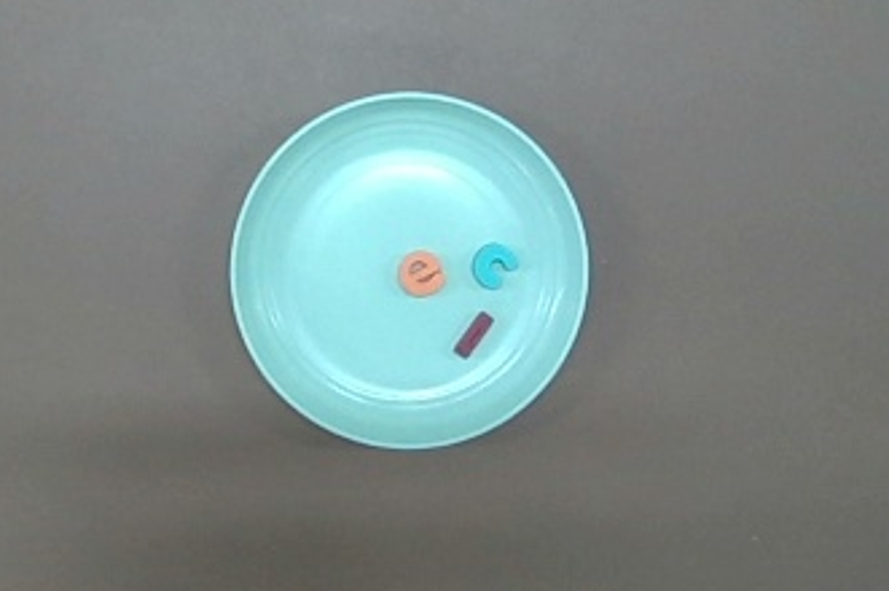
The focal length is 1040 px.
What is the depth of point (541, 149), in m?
0.60
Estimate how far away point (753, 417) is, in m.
0.60
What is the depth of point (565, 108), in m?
0.59
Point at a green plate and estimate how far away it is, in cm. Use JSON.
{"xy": [388, 178], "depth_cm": 59.4}
